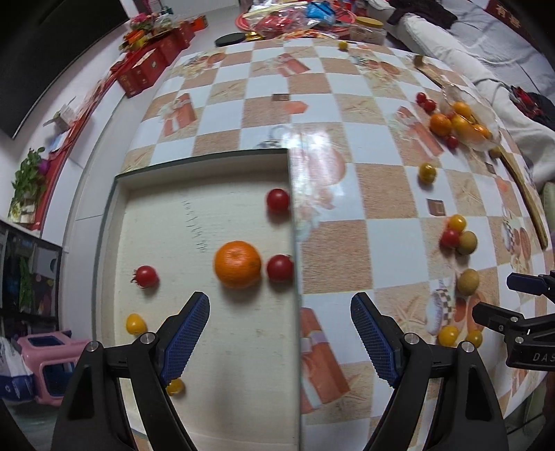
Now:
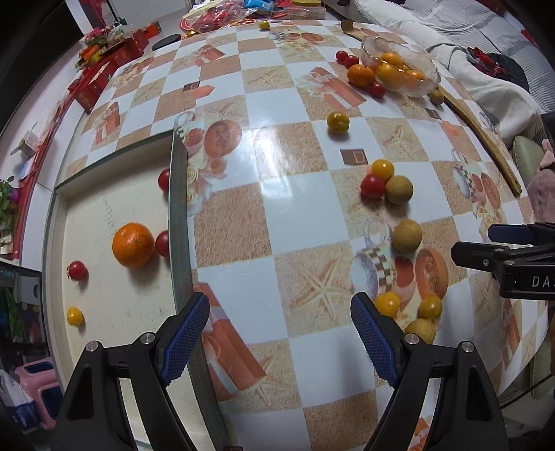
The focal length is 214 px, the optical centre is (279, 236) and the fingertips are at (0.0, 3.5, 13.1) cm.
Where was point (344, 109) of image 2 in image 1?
[428, 158]
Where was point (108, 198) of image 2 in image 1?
[190, 202]
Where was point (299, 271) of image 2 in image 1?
[392, 304]
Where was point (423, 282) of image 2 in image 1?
[470, 319]
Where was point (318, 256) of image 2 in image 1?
[406, 293]
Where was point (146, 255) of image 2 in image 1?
[256, 278]
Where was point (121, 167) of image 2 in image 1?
[211, 171]
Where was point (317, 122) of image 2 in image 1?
[409, 168]
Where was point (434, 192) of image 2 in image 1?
[487, 245]
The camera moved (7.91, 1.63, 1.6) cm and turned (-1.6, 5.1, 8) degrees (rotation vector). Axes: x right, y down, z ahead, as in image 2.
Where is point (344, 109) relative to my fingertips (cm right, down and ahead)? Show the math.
In image 1: (428, 158)
Lens distortion: too large to triangulate
Depth ≈ 20.7 cm
Right of the camera ≈ 7.5 cm
Down from the camera ≈ -14.6 cm
Offset = (right, down, depth) − fingertips = (7.5, -14.6, 20.7) − (0.0, 3.5, 13.1) = (7.5, -18.1, 7.6) cm
Between the fingers? no
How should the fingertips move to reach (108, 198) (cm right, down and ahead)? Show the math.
In image 1: (190, 202)
Lens distortion: too large to triangulate
Depth ≈ 18.4 cm
Right of the camera ≈ -19.6 cm
Down from the camera ≈ -4.4 cm
Offset = (right, down, depth) − fingertips = (-19.6, -4.4, 18.4) − (0.0, 3.5, 13.1) = (-19.6, -7.9, 5.3) cm
Between the fingers? no
